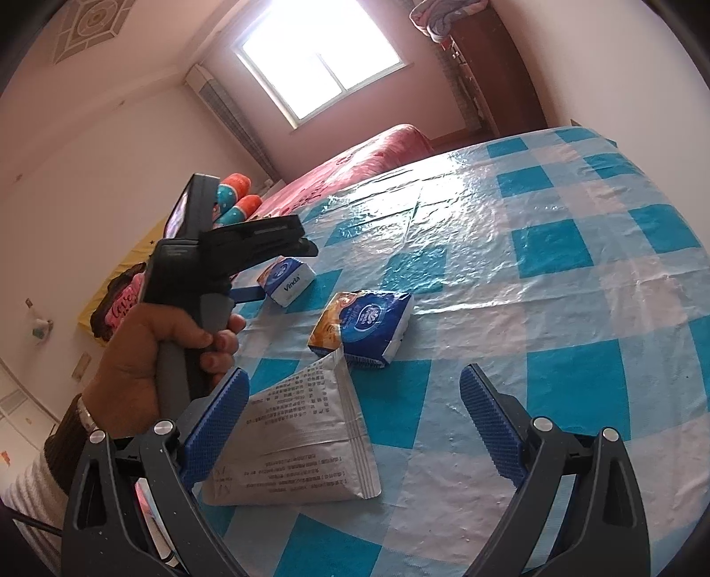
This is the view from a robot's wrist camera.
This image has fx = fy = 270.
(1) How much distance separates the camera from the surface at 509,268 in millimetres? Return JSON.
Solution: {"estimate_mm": 169}
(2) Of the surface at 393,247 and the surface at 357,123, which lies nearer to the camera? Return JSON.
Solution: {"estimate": "surface at 393,247"}
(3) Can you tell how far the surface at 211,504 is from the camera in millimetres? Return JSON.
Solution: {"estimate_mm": 139}
